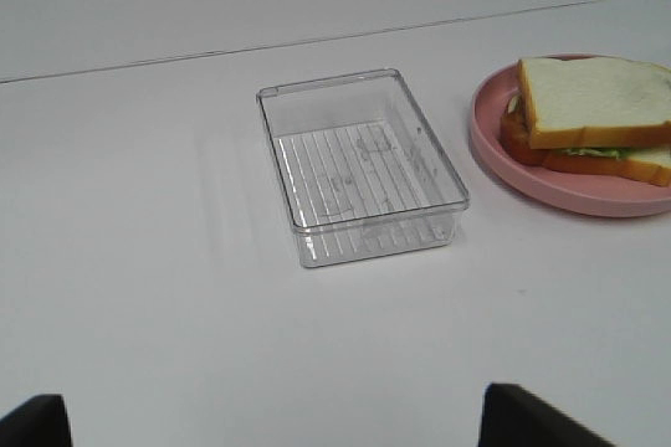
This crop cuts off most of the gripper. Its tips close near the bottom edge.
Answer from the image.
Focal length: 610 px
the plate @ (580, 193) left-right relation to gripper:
Right
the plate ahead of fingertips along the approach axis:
36 cm
